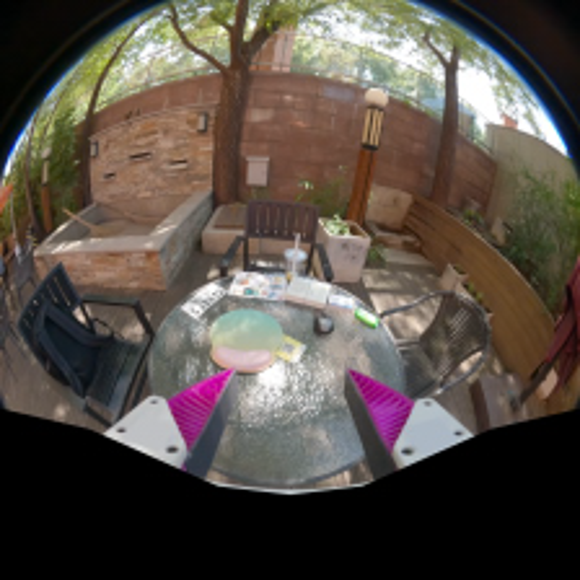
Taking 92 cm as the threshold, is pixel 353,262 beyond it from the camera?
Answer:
Yes.
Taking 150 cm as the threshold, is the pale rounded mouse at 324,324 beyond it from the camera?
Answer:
No.
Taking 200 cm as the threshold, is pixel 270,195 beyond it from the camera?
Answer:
Yes.
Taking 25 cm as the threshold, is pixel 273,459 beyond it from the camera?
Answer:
Yes.
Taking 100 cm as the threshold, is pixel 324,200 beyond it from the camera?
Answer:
Yes.
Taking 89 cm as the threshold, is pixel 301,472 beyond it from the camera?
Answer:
No.
